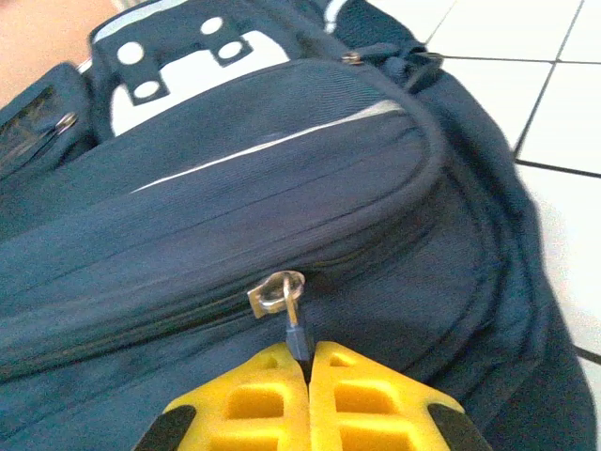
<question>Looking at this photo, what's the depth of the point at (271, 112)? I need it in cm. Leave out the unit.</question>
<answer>16.1</answer>
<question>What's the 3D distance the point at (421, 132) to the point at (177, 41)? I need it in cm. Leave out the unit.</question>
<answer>19.7</answer>
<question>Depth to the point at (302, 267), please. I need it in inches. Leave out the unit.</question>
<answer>4.2</answer>
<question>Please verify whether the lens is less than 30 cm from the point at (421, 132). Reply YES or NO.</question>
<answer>YES.</answer>
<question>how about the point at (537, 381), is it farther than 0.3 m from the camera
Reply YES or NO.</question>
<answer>NO.</answer>
